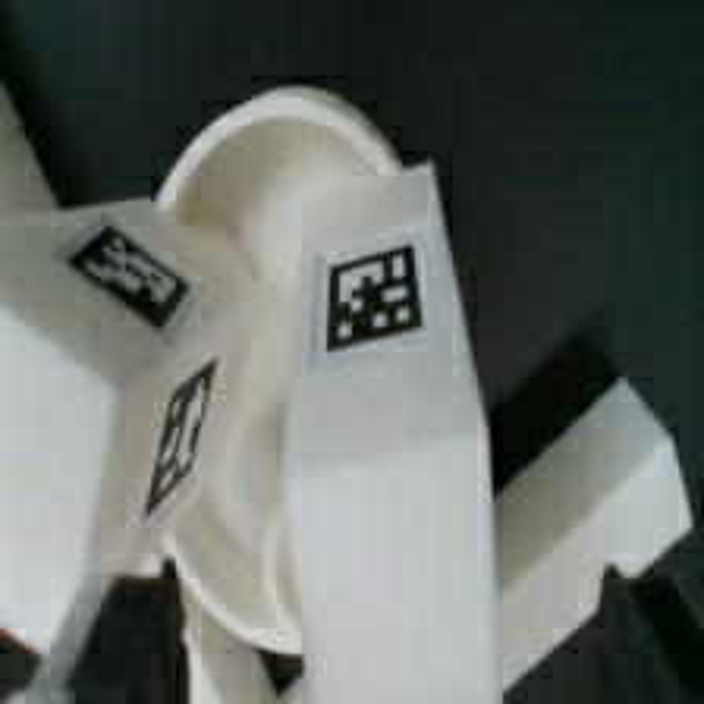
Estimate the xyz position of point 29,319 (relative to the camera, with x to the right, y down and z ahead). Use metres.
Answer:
(-0.055, -0.003, 0.083)

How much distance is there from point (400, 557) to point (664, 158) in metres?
0.14

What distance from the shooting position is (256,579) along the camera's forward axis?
0.17 m

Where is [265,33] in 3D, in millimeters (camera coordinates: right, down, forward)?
(-29, -56, 158)

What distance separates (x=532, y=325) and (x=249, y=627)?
4.47 inches

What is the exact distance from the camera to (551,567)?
0.526ft

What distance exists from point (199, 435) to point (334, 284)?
0.04 meters

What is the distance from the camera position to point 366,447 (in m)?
0.08

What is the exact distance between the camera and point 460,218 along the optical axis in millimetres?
170

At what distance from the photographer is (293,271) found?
162 millimetres

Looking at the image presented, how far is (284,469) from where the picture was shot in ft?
0.28

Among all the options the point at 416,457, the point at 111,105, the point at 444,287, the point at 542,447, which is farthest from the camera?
the point at 542,447

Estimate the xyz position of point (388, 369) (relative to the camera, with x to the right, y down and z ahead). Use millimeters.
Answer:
(6, 2, 93)

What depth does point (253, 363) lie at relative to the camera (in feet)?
0.55

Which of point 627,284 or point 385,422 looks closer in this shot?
point 385,422

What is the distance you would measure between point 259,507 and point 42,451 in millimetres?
96

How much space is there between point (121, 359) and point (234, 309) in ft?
0.12

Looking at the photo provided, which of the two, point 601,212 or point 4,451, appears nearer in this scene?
point 4,451

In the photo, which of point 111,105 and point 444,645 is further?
point 111,105

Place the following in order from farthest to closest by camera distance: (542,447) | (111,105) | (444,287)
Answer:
(542,447), (111,105), (444,287)

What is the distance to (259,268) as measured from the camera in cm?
16.1

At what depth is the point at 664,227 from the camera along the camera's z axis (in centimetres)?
17.2
